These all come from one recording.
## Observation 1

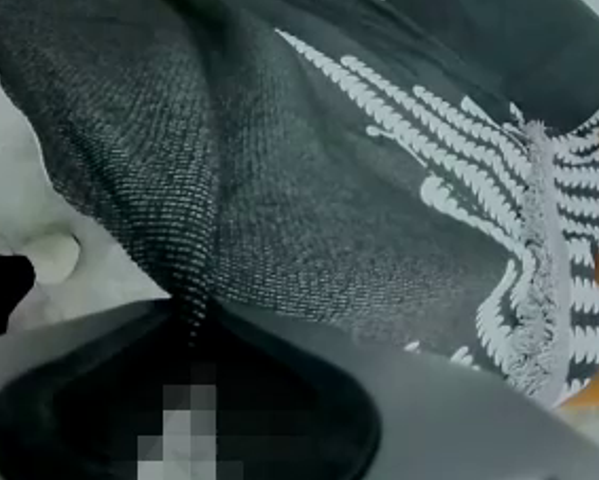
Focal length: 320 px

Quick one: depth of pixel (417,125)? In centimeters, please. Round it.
50 cm
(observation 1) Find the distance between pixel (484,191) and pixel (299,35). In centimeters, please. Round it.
39 cm
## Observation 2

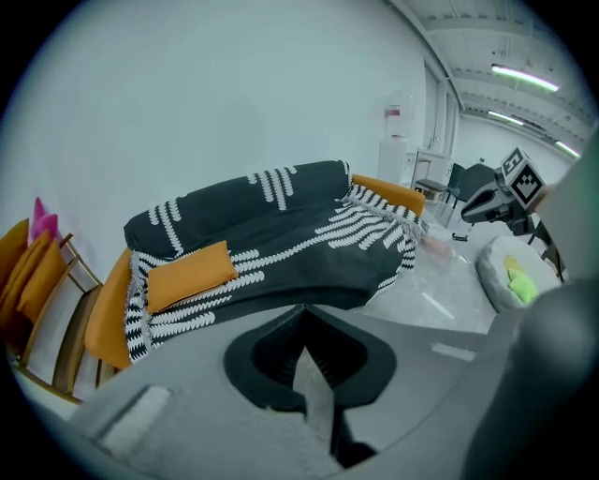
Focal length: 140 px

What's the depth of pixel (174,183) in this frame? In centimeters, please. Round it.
57 cm
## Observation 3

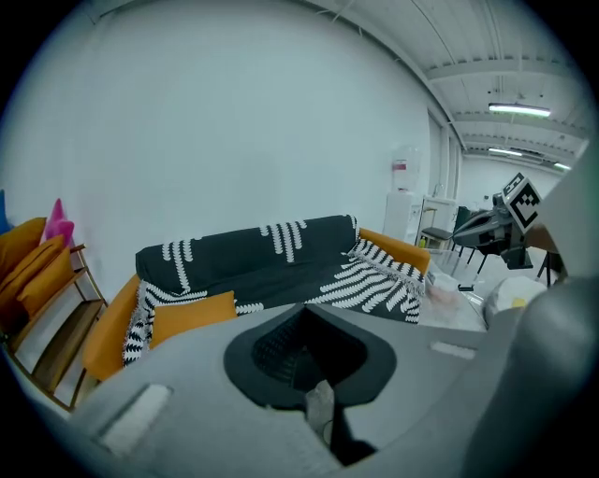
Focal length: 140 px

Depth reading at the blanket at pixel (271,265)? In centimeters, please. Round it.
85 cm
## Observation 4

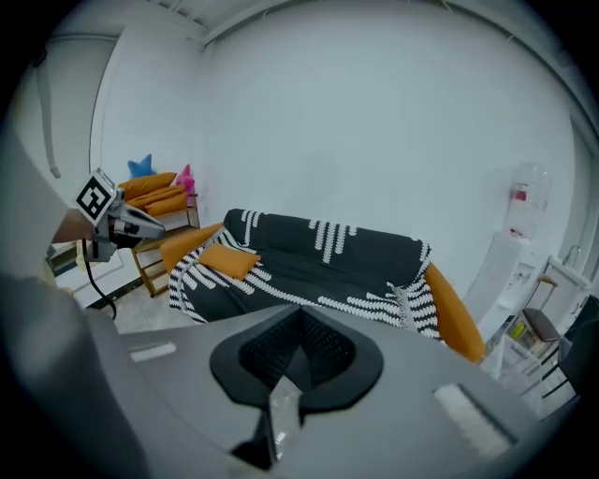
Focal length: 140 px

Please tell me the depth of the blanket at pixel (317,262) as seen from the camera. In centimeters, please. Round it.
90 cm
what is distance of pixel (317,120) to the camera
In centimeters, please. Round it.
74 cm
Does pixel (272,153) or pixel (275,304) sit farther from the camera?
Pixel (272,153)
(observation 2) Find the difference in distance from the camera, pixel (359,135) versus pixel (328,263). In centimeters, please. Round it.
50 cm
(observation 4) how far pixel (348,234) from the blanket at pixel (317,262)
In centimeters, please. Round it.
27 cm
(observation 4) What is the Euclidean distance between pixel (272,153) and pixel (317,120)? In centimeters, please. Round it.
38 cm
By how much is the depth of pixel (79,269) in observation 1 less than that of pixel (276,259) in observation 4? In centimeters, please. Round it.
37 cm
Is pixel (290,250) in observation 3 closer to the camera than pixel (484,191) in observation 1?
No
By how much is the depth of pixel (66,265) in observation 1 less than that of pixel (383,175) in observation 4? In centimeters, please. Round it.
16 cm
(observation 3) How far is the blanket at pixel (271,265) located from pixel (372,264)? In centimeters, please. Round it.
64 cm
